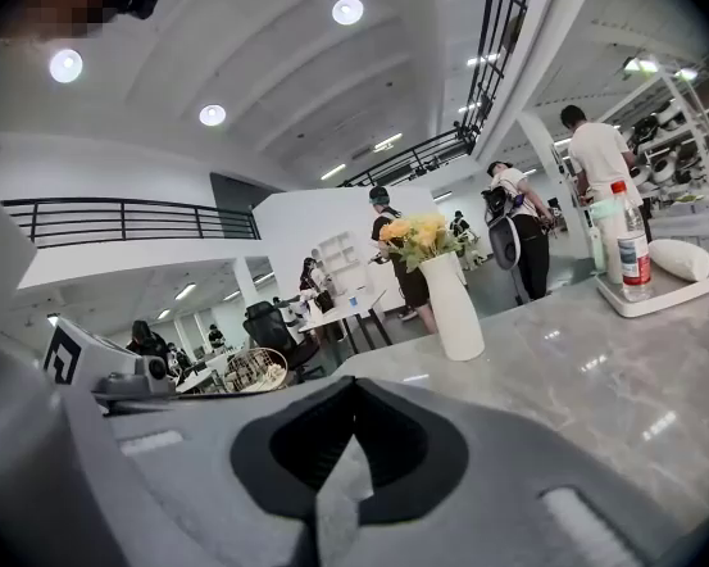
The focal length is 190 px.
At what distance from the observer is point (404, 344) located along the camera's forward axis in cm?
61.8

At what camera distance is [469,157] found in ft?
13.54

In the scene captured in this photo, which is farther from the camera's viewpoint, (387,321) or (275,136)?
(275,136)

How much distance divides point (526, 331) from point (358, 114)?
7.76m

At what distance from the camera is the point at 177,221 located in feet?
9.81

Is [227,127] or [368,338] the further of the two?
[227,127]

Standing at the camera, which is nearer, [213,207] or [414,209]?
[414,209]

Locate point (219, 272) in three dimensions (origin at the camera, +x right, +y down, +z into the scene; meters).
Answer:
(-3.939, -0.317, 4.981)

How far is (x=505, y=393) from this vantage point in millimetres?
245

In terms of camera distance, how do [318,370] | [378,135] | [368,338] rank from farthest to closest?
[378,135] > [318,370] > [368,338]

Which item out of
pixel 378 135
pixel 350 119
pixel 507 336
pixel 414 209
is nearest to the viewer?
pixel 507 336

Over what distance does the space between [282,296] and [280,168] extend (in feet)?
17.06

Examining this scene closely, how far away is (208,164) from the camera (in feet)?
12.68

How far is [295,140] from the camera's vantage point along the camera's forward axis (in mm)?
5728

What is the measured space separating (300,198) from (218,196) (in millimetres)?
2378

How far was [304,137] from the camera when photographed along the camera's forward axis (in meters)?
5.74

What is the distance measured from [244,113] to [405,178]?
501.0 centimetres

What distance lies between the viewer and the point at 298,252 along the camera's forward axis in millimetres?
4363

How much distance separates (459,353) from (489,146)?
5.04 metres

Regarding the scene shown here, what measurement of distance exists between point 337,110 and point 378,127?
6.335 ft

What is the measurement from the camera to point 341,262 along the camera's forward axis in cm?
399.5

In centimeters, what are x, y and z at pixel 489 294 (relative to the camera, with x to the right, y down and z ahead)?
(216.7, 17.7, 276.4)

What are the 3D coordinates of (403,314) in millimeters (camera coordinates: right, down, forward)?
(857, 552, 3324)
